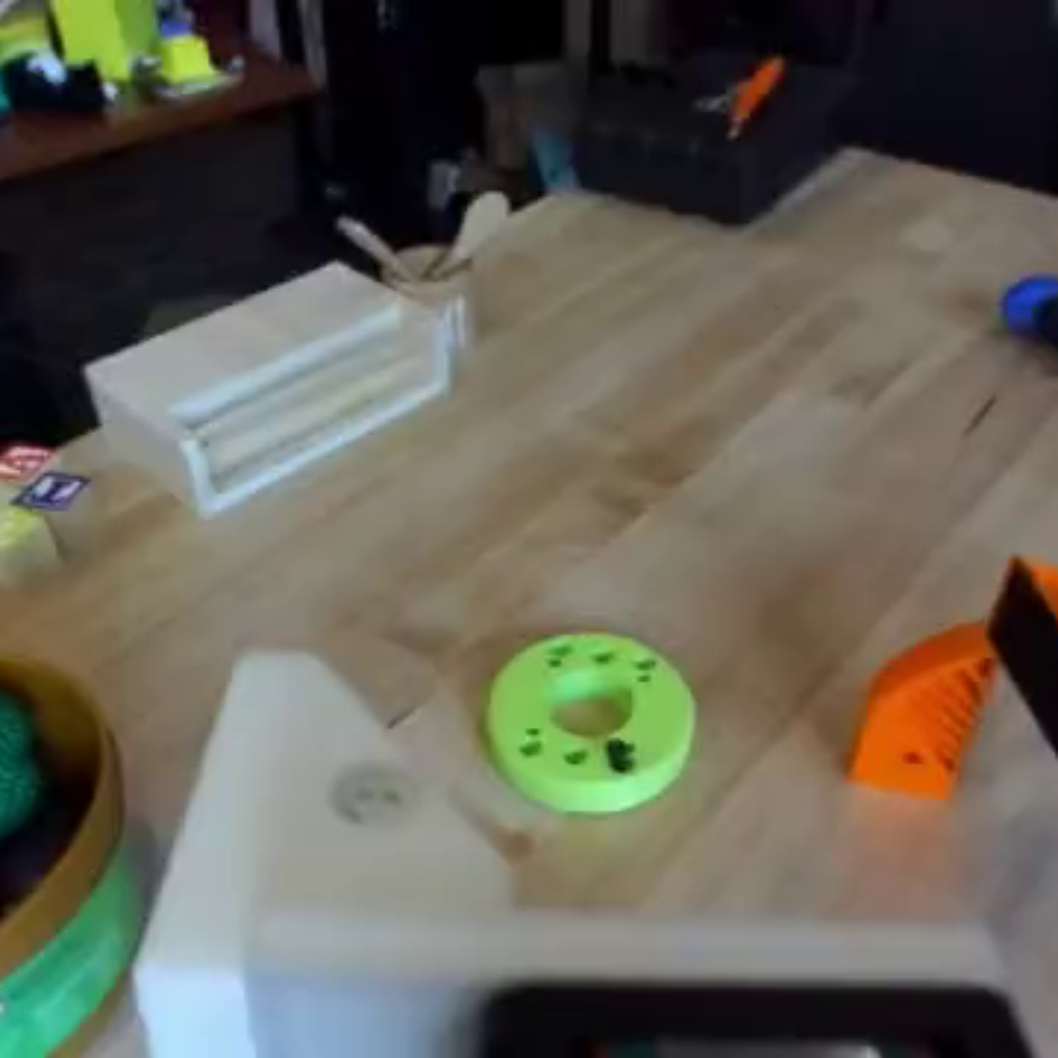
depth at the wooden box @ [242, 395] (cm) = 60
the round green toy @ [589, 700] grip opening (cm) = 8
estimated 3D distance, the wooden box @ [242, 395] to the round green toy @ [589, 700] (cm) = 27
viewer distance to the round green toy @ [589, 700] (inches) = 19
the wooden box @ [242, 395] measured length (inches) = 8
